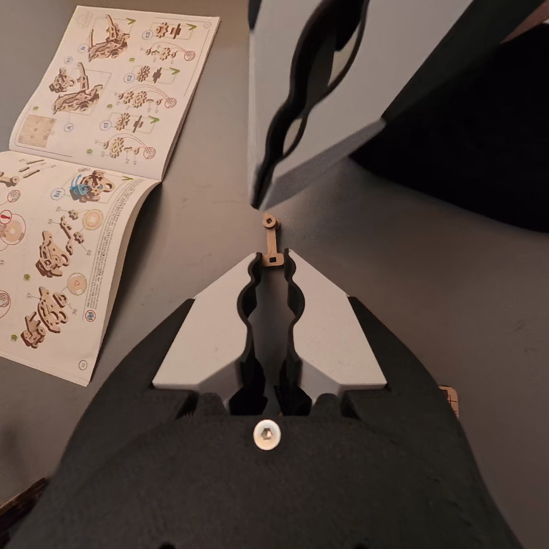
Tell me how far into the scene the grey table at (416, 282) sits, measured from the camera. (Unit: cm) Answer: ~14.4 centimetres
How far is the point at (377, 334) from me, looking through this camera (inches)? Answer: ~3.1 inches
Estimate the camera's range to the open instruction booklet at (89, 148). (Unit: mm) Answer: ~184 millimetres
